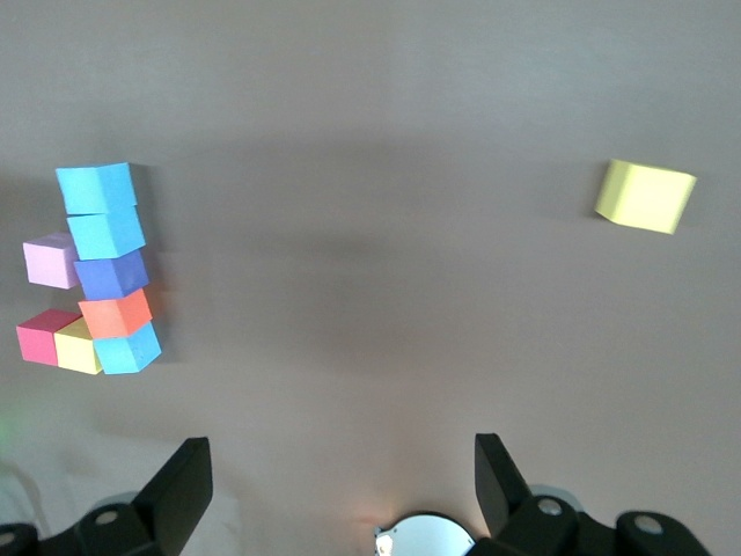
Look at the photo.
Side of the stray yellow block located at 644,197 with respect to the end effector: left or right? right
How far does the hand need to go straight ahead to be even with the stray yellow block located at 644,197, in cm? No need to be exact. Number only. 31
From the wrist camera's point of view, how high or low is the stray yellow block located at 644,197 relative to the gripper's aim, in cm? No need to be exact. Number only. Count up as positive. 11
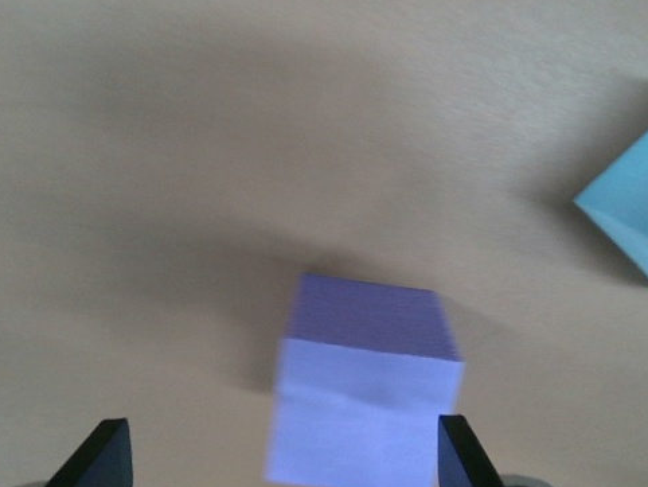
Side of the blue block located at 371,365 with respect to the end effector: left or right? right
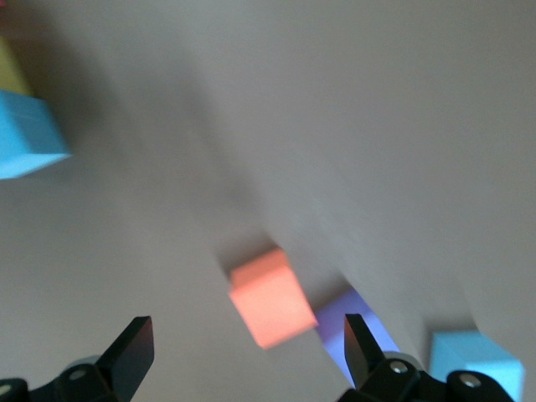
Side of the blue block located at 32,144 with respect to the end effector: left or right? left
